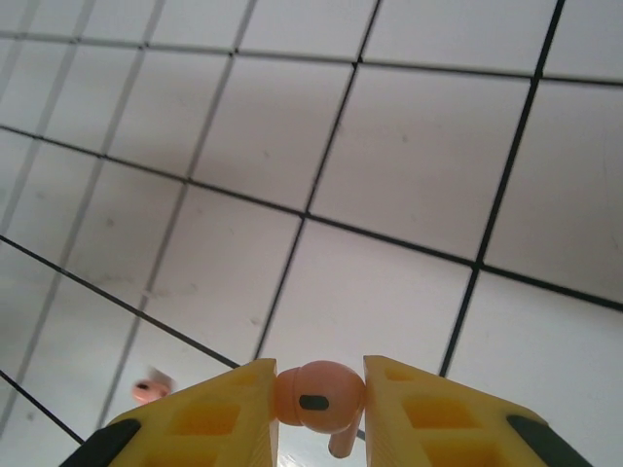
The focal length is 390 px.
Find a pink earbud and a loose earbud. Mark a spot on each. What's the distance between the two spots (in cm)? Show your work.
Pink earbud: at (319, 395), depth ≈ 8.4 cm
Loose earbud: at (147, 390), depth ≈ 24.2 cm
Difference in the image plane ≈ 12.3 cm
Depth difference = 24.2 − 8.4 = 15.8 cm
Total distance = √(difference in the image plane² + depth difference²) = √(12.3² + 15.8²) = 20.0 cm
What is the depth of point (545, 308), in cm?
17.3
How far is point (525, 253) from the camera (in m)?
0.181
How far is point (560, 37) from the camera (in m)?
0.192
